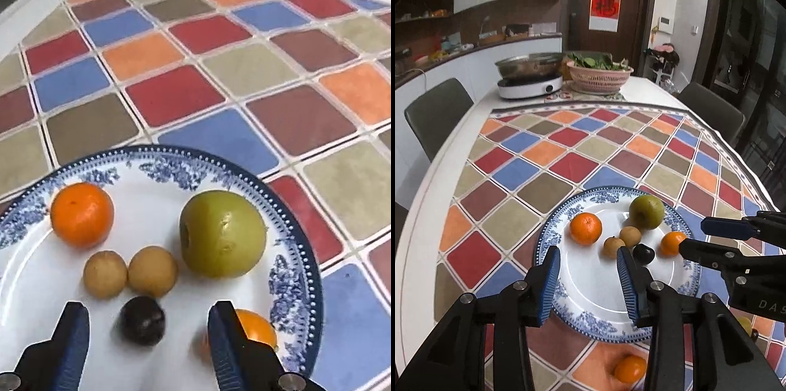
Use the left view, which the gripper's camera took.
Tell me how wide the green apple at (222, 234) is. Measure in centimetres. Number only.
4.6
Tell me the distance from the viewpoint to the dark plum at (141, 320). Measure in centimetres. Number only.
18.4
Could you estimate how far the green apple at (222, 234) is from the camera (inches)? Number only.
7.1
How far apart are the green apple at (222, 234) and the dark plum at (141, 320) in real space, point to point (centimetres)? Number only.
5.9
